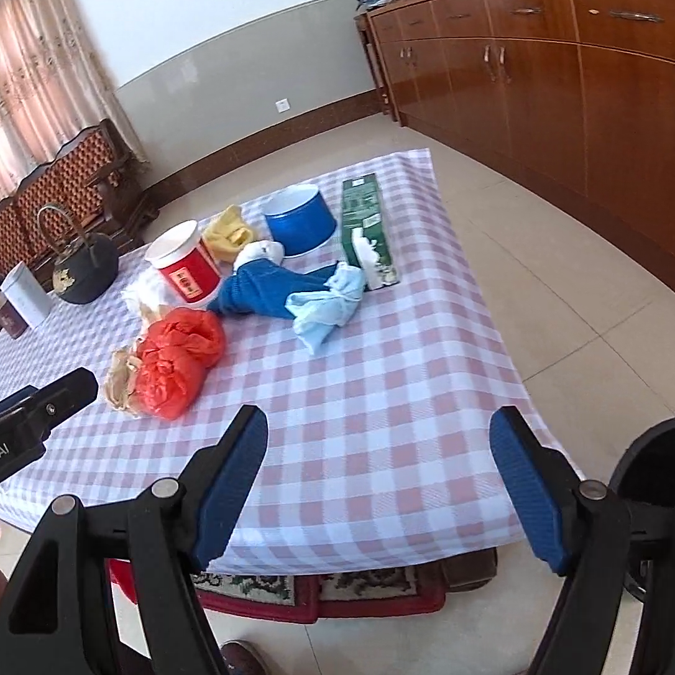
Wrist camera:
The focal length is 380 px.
Estimate the green carton at <364, 234>'s real width, not how big it looks in the image. Answer in a sentence. -> I'd estimate 0.036 m.
Give the depth of the green carton at <364, 234> relative to the camera. Tell me briefly. -> 0.303 m.
What's the z-distance of the blue towel at <260, 287> from the camera? Tell me briefly. -> Roughly 0.321 m from the viewpoint.
